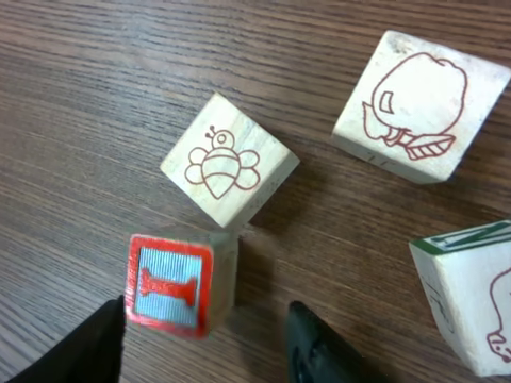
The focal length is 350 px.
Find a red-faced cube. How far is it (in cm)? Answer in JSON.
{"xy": [181, 267], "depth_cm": 10.8}
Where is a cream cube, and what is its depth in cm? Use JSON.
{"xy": [427, 92], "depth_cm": 8.4}
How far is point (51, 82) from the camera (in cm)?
16.4
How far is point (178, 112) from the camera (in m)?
0.141
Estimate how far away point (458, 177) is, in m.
0.107
